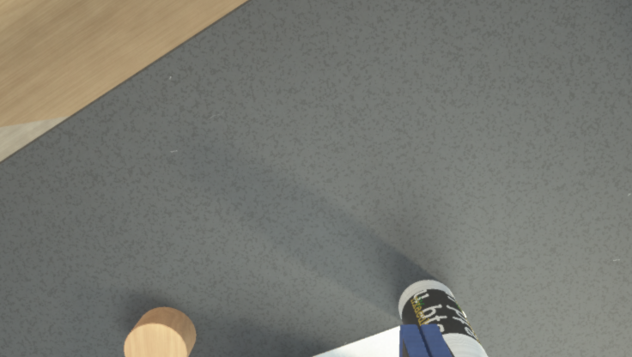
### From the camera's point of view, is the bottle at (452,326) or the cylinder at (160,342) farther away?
The cylinder.

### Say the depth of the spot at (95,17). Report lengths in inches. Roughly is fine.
About 23 in.

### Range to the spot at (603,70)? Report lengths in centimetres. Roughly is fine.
About 31 cm.

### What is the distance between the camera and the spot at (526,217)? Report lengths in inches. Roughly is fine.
About 13 in.

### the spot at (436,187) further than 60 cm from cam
No.

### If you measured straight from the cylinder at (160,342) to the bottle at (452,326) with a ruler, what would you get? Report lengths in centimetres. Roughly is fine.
About 21 cm.

